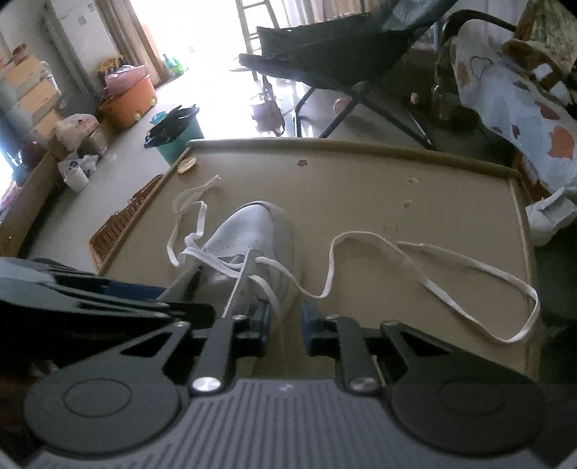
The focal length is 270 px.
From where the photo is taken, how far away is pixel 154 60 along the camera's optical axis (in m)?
2.266

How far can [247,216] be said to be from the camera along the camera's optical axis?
21.8 cm

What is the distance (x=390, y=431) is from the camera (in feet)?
0.117

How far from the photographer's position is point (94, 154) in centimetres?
163.6

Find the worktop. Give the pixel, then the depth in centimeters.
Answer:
(397, 188), 26.6 centimeters

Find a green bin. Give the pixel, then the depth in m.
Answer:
[180, 137], 0.969 m

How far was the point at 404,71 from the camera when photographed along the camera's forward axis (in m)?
1.104

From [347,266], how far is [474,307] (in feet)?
0.387

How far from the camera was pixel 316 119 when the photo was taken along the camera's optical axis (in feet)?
3.874

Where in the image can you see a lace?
[415,260]

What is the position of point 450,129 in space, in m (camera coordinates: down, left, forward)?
(-0.515, -0.752, 0.982)

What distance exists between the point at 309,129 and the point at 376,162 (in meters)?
0.950

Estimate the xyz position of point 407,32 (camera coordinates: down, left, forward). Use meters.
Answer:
(-0.616, -0.356, 0.546)

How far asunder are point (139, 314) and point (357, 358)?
96 millimetres

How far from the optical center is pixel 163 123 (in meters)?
0.995

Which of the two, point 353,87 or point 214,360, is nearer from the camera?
point 214,360

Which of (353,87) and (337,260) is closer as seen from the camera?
(337,260)

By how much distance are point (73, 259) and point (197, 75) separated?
7.084 ft

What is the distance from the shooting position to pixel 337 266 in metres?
0.230
